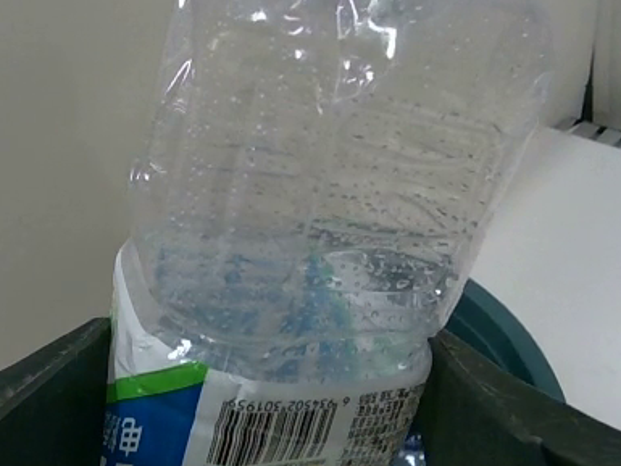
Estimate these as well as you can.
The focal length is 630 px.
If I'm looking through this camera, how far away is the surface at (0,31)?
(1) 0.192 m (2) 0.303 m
(2)
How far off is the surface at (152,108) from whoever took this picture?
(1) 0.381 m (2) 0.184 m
(1)
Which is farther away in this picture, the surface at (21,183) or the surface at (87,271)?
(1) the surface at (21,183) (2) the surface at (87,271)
(2)
